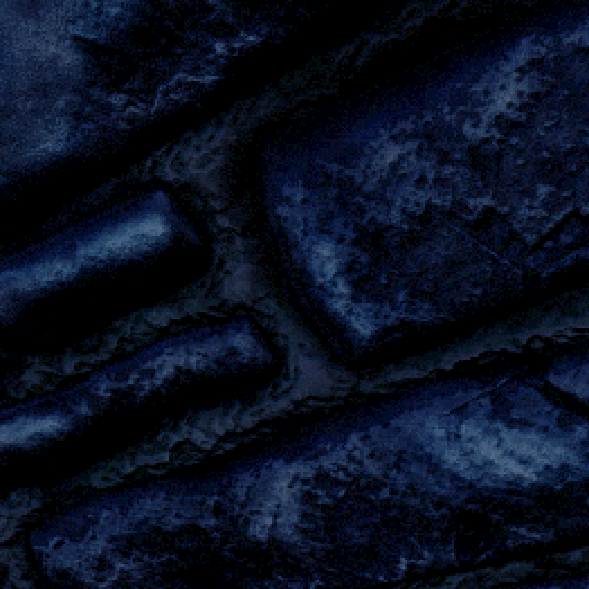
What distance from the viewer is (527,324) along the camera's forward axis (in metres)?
1.08

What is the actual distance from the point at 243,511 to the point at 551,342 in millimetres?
602

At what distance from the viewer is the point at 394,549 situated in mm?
1332

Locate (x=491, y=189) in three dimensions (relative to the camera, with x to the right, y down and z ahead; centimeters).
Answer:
(28, -15, 98)

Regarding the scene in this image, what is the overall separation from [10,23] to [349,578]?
42.2 inches

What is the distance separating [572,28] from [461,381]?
557mm

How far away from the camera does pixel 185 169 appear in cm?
103

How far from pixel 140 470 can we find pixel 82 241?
428mm

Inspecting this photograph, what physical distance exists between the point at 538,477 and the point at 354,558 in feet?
1.17

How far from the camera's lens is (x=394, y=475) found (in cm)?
125

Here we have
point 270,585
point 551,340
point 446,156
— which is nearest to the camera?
point 446,156

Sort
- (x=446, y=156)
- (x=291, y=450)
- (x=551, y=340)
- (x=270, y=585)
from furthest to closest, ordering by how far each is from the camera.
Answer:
(x=270, y=585), (x=291, y=450), (x=551, y=340), (x=446, y=156)

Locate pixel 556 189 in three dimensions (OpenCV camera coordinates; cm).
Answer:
(37, -15, 97)

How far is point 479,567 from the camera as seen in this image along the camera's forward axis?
52.2 inches

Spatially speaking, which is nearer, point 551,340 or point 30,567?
point 551,340

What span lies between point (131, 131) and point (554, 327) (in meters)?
0.68

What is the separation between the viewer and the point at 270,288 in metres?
1.11

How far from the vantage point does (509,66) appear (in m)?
0.90

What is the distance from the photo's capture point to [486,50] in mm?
889

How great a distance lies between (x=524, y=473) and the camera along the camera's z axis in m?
1.22

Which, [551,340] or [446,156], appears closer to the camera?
[446,156]

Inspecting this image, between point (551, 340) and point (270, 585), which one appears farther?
point (270, 585)

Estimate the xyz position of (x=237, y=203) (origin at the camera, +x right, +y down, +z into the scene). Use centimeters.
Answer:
(-8, -14, 105)
